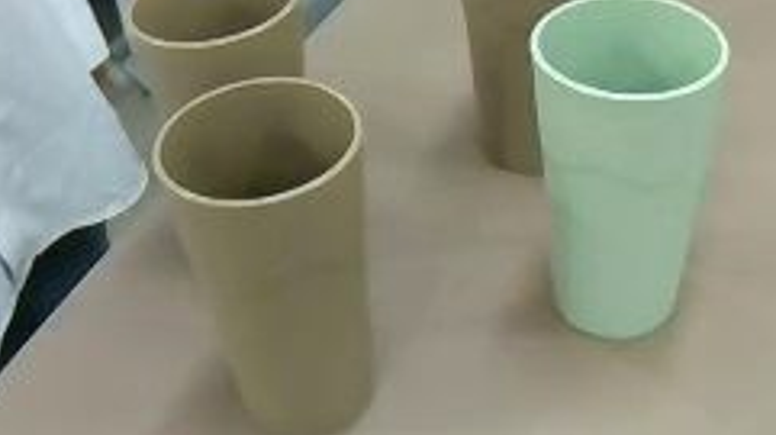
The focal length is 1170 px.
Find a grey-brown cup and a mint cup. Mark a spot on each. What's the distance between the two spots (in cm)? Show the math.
Grey-brown cup: pixel (255, 162), depth: about 52.3 cm
Mint cup: pixel (635, 156), depth: about 50.2 cm
Gap in the image plane: about 16.9 cm
Depth gap = 52.3 - 50.2 = 2.1 cm
Straight-line distance = sqrt(gap in the image plane^2 + depth gap^2) = sqrt(16.9^2 + 2.1^2) = 17.0 cm
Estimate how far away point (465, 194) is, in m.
0.691
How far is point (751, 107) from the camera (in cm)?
73.1
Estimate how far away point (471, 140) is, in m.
0.728
